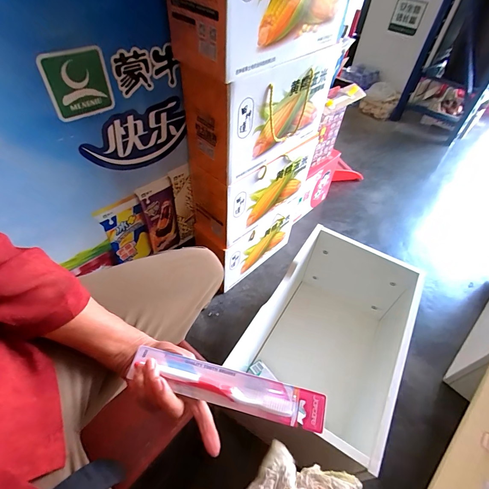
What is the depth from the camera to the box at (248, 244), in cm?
99.5
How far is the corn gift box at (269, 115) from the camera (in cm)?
66.9
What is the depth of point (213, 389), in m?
0.342
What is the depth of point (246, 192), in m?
0.767
